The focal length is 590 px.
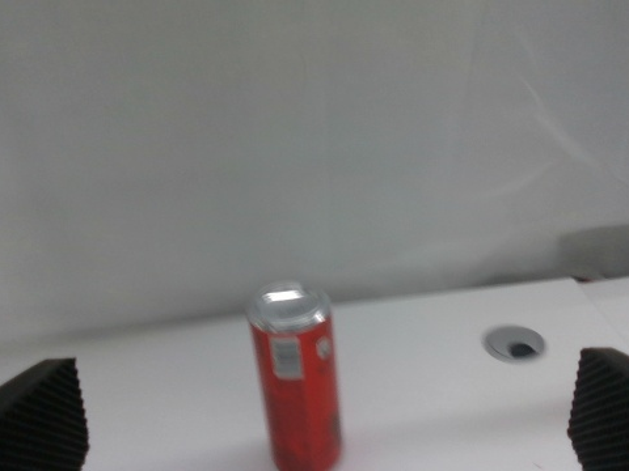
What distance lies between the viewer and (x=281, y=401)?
1.272 ft

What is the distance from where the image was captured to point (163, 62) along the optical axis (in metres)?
0.526

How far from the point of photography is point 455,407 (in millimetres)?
484

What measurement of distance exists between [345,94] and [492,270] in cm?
27.1

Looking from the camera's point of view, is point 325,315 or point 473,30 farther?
point 473,30

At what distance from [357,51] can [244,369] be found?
0.314 m

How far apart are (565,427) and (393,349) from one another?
0.518 ft

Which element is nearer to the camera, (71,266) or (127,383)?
(127,383)

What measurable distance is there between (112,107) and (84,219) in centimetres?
11.6

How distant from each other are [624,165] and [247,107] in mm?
412

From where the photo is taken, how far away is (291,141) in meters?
0.575

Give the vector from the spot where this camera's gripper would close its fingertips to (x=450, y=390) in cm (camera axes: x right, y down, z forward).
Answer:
(10.9, 9.8, 38.4)

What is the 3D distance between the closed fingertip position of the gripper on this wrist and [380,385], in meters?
0.411

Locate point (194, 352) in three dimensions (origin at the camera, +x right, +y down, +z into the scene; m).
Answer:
(-0.119, 0.116, 0.583)

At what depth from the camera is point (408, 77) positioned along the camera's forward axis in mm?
567

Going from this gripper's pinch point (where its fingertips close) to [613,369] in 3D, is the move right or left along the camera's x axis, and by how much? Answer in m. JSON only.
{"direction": "right", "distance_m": 0.047}

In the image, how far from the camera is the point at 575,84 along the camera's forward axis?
60.2 cm

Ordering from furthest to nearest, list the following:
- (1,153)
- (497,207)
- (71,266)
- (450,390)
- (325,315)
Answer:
(497,207) → (71,266) → (1,153) → (450,390) → (325,315)

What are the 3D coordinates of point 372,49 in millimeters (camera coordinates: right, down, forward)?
(54, -172, 549)

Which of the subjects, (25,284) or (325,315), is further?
(25,284)

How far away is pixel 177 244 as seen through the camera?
1.985 ft

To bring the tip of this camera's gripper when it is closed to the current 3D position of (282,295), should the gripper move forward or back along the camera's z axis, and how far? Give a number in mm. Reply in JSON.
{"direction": "forward", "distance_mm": 272}

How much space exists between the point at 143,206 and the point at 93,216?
4.9 cm

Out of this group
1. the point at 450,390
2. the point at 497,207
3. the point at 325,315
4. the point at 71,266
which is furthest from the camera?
the point at 497,207

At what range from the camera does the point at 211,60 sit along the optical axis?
531 mm

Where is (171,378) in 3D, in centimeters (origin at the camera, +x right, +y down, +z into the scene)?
(-13.4, 13.4, 55.2)

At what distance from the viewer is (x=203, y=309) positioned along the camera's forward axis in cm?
64.4
